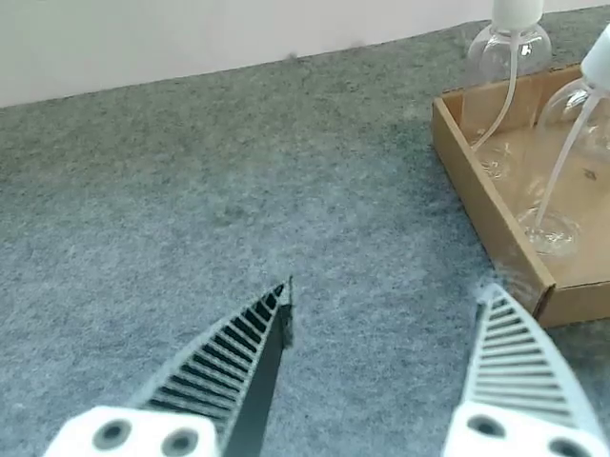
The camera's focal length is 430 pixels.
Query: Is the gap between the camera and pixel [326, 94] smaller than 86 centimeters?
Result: yes
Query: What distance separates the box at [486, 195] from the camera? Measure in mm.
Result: 227
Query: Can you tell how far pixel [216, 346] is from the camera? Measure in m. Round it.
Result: 0.10
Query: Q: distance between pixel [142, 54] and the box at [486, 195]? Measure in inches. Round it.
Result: 14
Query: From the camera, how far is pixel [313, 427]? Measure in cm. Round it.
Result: 21
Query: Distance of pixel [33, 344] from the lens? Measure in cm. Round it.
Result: 26
